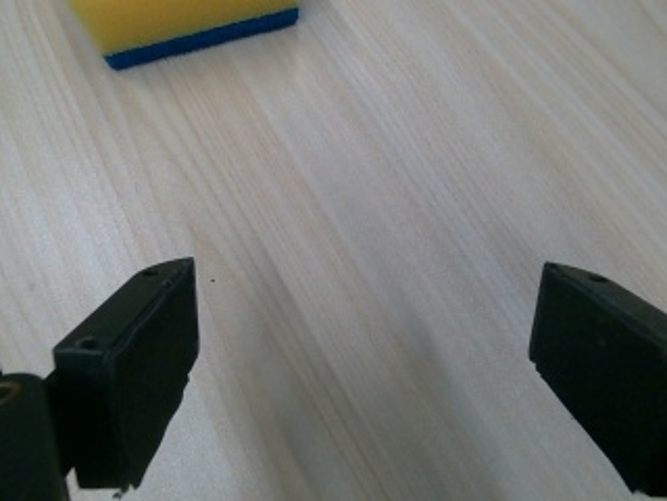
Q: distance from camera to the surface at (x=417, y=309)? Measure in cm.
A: Approx. 13.8 cm.
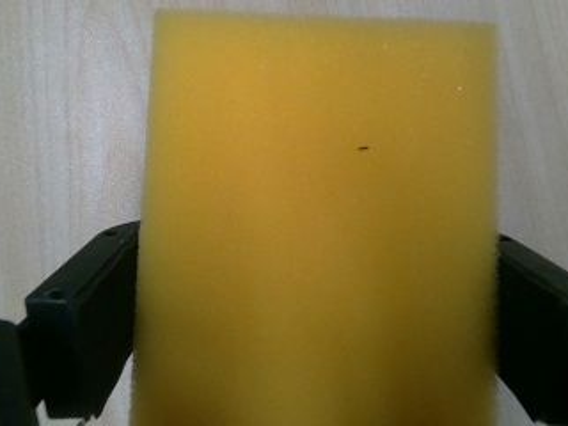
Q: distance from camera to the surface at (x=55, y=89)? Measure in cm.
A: Approx. 10.7 cm.
